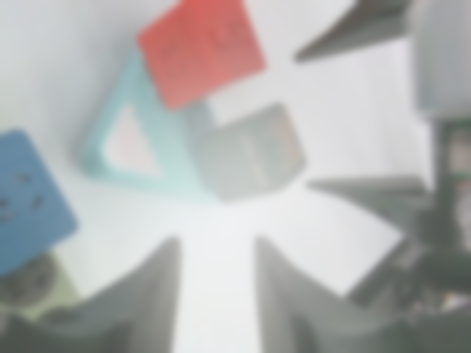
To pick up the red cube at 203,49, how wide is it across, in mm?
Approx. 79 millimetres
